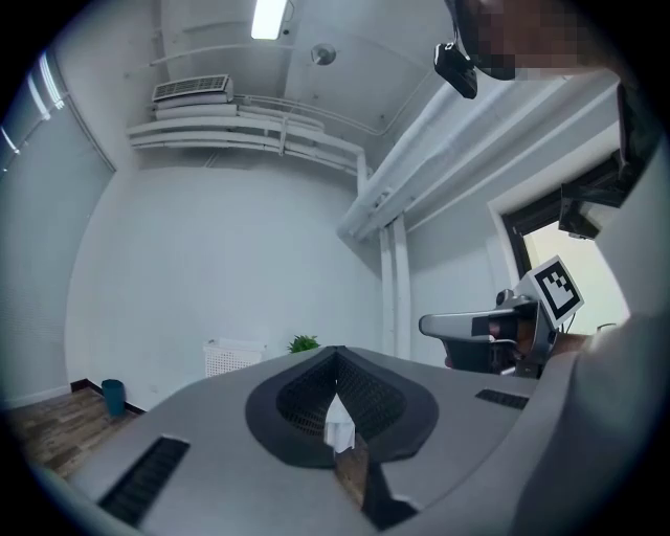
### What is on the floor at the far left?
It is a dark teal bin standing on the wooden floor.

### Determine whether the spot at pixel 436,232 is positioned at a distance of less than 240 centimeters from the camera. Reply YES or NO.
YES.

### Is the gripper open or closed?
The gripper's jaws look closed, or nearly so, around a small white piece of material.

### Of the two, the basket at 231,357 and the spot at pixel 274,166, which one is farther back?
spot at pixel 274,166

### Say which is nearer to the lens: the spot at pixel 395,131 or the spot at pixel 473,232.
spot at pixel 473,232

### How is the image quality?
Fairly bright, slightly soft, with strong fisheye distortion and dark corners.

